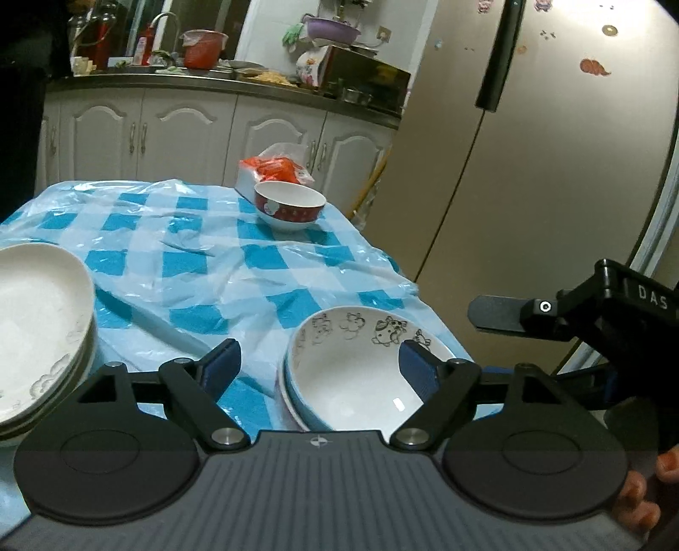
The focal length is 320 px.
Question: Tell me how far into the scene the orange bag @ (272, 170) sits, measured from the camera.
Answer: about 48.4 cm

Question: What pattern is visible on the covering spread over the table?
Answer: The table covering has a blue and white checked pattern.

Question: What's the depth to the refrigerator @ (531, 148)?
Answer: about 50.3 cm

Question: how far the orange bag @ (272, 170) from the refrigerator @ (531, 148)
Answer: about 51.2 cm

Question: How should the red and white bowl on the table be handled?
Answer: Grip the rim gently and keep it level.

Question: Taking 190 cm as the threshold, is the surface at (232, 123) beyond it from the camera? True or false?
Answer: false

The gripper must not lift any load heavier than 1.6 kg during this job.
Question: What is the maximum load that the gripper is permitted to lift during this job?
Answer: The maximum permitted load is 1.6 kg.

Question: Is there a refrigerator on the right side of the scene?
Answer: Yes, a refrigerator stands on the right side of the scene.

